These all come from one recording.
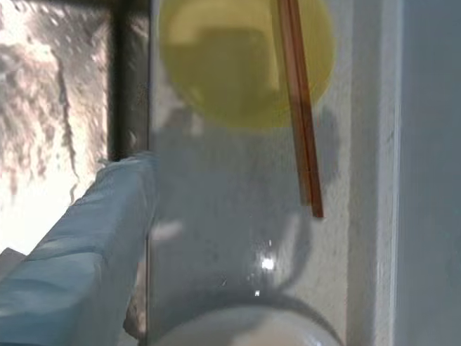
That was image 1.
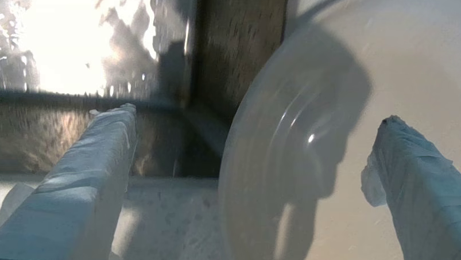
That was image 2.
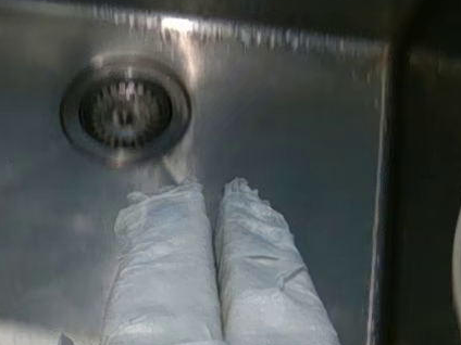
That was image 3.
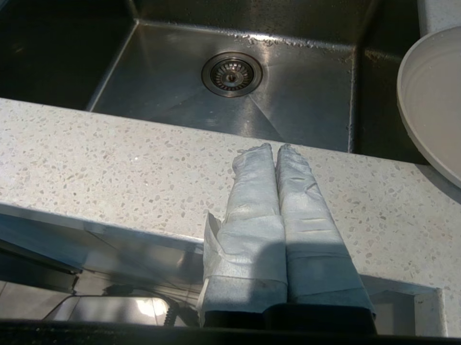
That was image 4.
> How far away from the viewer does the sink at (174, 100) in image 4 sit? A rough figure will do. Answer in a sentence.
The camera is 57 cm from the sink at (174, 100) in image 4.
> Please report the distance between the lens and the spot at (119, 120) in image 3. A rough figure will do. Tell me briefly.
Close to 63 cm.
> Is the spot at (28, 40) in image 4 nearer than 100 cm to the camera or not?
yes
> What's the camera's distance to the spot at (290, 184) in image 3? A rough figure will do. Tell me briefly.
Depth: 61 cm.
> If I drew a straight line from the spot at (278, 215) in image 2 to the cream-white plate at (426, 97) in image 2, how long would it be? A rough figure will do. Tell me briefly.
Straight line: 11 cm.
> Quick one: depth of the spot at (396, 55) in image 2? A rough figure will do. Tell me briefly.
About 21 cm.
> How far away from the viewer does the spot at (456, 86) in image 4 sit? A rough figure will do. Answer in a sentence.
I'd estimate 27 cm.
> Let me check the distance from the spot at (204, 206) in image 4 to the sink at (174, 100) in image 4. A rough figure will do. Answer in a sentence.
I get 38 cm.
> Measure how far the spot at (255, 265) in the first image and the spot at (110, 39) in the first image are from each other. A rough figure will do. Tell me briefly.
Close to 33 cm.
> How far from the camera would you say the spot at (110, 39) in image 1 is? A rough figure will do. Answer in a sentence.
It's 54 cm away.
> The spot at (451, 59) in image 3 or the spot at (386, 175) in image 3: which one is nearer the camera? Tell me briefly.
the spot at (451, 59) in image 3
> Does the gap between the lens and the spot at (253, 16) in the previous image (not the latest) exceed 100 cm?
no
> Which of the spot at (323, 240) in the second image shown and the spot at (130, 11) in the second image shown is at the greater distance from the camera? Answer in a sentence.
The spot at (130, 11) in the second image shown is more distant.
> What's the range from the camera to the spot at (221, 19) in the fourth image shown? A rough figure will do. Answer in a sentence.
It's about 63 cm away.
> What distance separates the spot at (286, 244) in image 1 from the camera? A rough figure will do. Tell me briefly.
35 cm or so.
